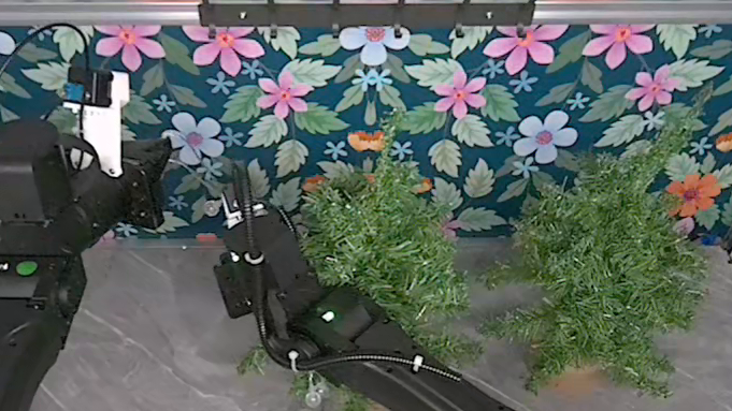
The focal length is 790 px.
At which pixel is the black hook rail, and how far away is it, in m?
(214, 15), 0.933 m
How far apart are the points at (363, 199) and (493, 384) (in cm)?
40.5
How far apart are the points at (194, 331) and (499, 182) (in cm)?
50.3
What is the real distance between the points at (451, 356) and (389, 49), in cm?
40.4
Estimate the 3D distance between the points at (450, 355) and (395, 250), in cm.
21.0
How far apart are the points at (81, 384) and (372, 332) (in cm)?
52.4
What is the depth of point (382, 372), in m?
0.682
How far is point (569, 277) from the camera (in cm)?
84.7
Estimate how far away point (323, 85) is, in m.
1.057
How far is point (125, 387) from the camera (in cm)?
106.7
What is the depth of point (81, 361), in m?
1.091
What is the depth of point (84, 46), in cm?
100.2
